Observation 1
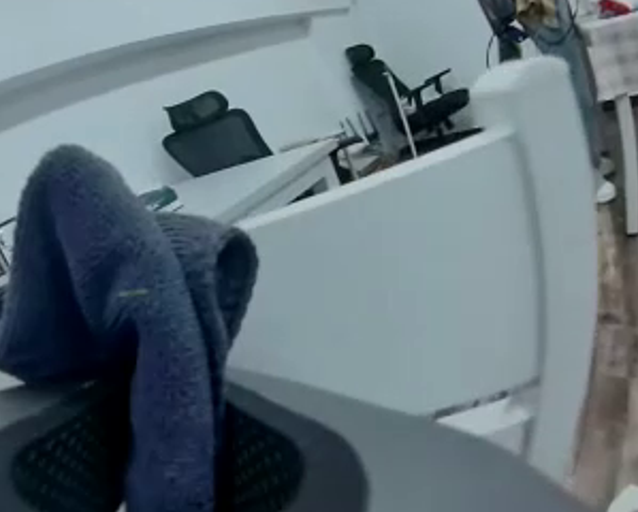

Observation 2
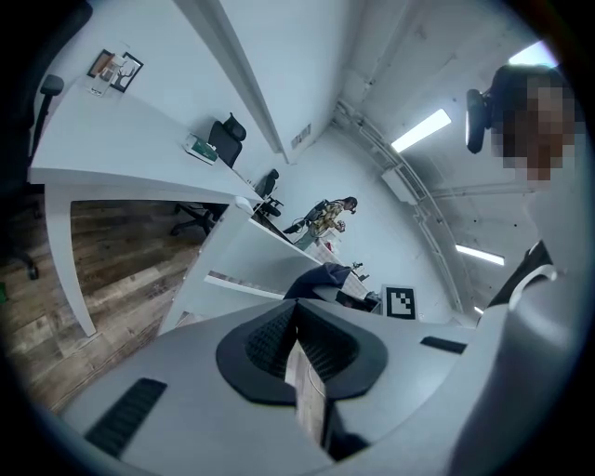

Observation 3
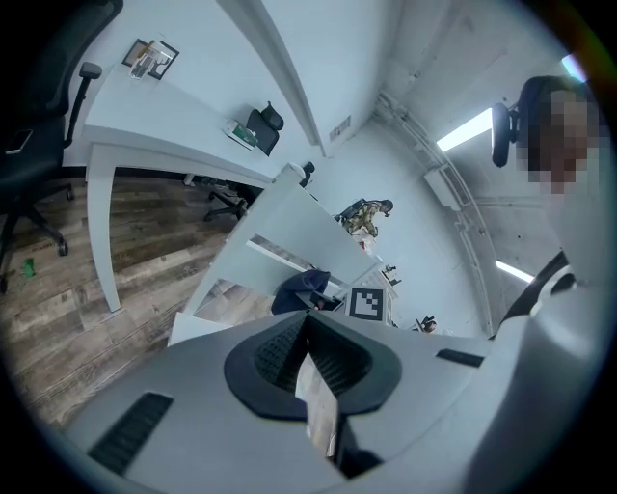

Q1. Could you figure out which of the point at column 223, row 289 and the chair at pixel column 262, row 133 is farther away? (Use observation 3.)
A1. It would be the chair at pixel column 262, row 133.

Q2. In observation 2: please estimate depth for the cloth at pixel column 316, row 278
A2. It's about 243 millimeters away.

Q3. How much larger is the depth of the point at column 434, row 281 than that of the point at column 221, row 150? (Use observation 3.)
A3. Estimated 2578 millimeters.

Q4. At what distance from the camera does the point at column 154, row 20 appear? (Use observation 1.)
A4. Roughly 1156 millimeters from the viewpoint.

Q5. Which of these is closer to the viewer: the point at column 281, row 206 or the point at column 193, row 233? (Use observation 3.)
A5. Going with the point at column 281, row 206.

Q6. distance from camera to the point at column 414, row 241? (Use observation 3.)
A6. Depth: 2877 millimeters.

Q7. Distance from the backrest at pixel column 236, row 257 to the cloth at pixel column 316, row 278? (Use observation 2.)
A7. 140 millimeters

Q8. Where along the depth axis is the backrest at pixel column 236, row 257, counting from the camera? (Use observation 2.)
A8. It's 196 millimeters away.

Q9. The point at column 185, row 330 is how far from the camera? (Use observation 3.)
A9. Around 250 millimeters.

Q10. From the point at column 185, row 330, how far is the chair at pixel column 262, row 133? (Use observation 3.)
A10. Just about 1517 millimeters.

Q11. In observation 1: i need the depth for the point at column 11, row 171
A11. That's 838 millimeters.

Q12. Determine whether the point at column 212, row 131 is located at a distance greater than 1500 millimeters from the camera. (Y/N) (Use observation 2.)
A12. N

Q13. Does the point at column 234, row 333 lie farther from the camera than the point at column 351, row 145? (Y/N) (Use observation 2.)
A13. N

